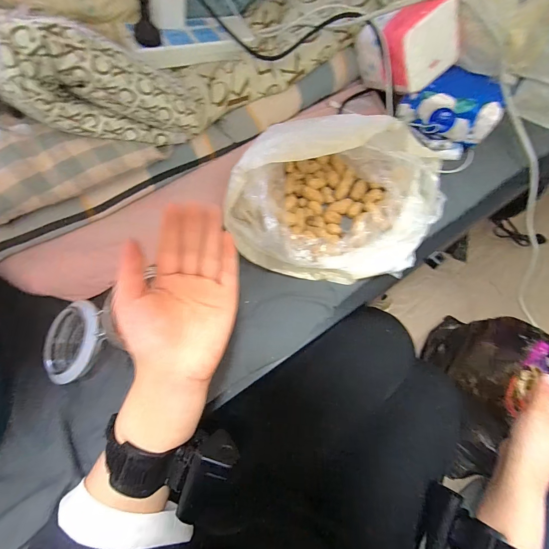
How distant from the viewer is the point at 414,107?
463 mm

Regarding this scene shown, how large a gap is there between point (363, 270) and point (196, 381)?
0.829 ft

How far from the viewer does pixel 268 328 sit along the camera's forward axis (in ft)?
1.260

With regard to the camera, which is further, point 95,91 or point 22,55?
point 95,91

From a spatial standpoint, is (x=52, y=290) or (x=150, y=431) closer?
(x=150, y=431)

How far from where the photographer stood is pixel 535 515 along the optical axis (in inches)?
11.52

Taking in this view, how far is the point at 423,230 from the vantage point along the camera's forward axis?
0.381 m

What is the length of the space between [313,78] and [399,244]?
300mm

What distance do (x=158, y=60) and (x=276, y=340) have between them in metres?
0.406

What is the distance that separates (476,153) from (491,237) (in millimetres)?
529

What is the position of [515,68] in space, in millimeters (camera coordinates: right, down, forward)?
(347, -296, 426)

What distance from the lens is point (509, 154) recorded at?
17.89 inches

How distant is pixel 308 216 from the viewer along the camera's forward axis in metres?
0.416

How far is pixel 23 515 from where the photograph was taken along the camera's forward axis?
11.50 inches

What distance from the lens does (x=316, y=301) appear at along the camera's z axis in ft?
1.265

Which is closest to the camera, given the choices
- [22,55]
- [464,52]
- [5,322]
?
[22,55]

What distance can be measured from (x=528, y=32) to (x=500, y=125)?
11.3 centimetres

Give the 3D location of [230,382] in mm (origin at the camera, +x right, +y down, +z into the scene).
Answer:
(-53, 131, 362)

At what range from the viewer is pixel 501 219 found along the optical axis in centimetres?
88.9

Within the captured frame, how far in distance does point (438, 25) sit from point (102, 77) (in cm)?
41.4

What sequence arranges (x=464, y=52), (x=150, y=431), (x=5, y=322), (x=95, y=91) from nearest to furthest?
(x=150, y=431), (x=95, y=91), (x=5, y=322), (x=464, y=52)

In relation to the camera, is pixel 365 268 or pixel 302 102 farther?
pixel 302 102

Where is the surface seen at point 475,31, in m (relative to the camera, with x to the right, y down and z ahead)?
(0.273, -0.330, 0.402)
